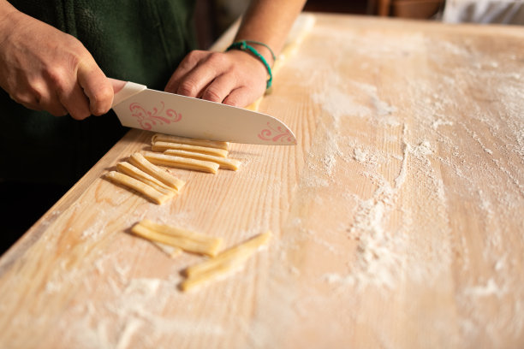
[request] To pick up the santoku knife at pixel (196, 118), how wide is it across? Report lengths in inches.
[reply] approximately 1.4 inches
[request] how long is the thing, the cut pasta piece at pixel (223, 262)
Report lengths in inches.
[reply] approximately 3.1 inches
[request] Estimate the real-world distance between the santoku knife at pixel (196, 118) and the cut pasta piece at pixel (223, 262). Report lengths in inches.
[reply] approximately 6.5 inches
